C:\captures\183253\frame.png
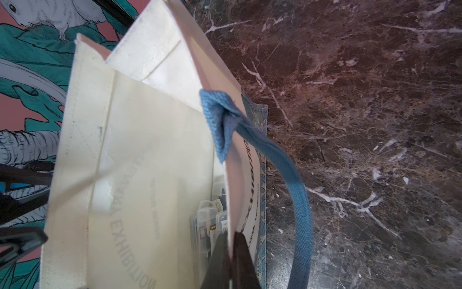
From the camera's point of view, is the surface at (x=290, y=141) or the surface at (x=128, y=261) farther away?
The surface at (x=290, y=141), by depth.
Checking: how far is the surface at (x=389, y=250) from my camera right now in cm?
It's 21.3 cm away.
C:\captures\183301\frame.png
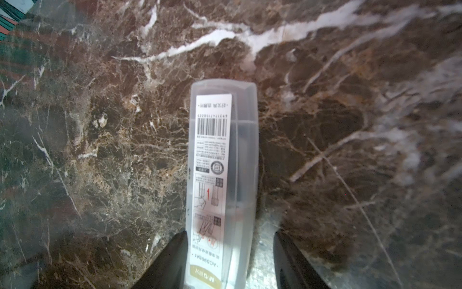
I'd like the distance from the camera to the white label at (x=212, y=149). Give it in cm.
9.6 cm.
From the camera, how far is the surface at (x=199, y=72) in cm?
That's 11.8 cm.
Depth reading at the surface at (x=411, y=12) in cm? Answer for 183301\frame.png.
Its depth is about 7.0 cm.
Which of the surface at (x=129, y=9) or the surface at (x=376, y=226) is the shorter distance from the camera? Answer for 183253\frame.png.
The surface at (x=376, y=226) is the nearer one.
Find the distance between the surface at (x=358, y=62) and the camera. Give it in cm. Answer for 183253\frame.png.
That's 25.3 cm.
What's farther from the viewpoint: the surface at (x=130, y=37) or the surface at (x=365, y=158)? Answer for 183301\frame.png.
The surface at (x=130, y=37) is more distant.
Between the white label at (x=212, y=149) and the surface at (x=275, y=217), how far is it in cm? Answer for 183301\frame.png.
It's about 5.5 cm.
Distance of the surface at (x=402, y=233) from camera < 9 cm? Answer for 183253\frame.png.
no
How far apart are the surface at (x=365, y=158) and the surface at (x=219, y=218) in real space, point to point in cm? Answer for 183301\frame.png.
Around 8.3 cm, point to point.
